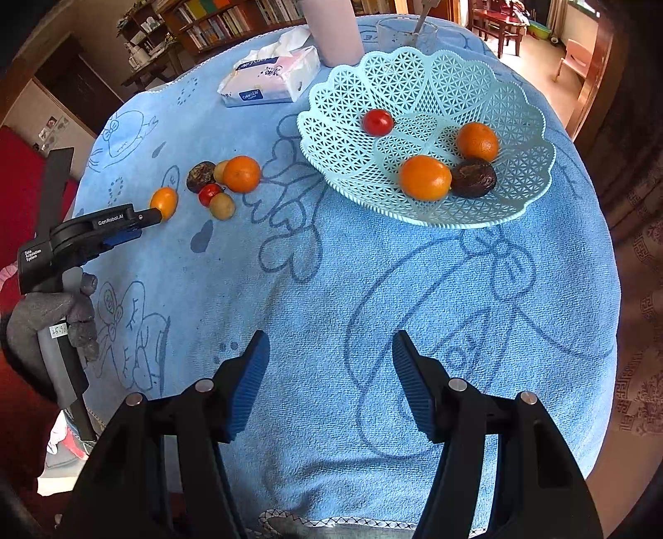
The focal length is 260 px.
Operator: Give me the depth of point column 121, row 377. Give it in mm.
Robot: 227 mm
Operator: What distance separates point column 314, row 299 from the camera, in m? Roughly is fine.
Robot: 0.20 m
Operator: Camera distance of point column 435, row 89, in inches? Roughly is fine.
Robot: 8 in
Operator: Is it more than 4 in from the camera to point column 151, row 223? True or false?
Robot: true
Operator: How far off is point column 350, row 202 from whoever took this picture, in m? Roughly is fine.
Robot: 0.21 m
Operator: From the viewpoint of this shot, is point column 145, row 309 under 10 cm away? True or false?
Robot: false
